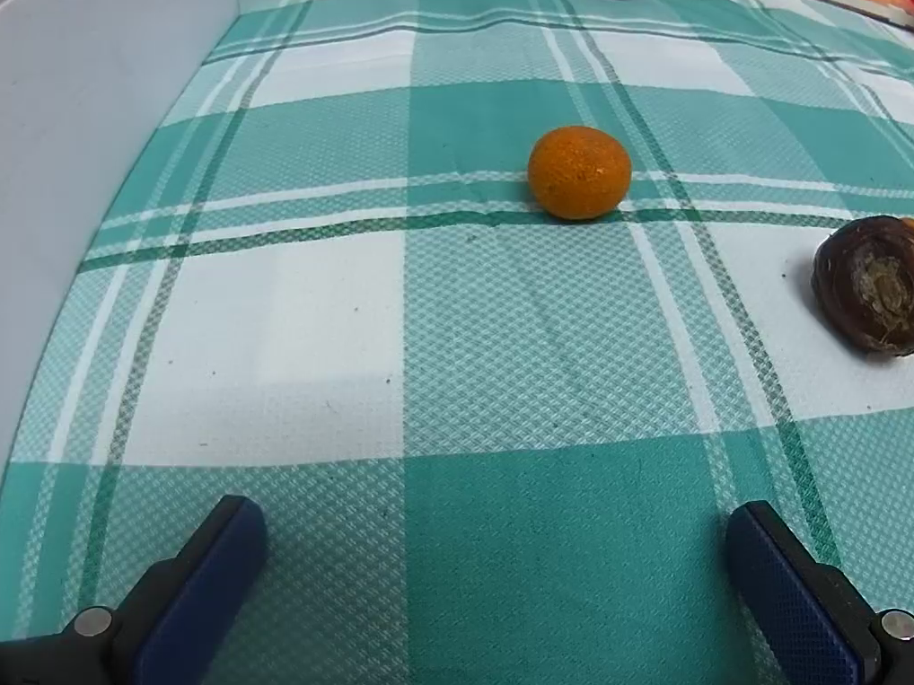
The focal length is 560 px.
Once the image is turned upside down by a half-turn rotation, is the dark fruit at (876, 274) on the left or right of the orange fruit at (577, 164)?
left
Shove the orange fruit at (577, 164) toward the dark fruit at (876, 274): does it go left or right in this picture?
right
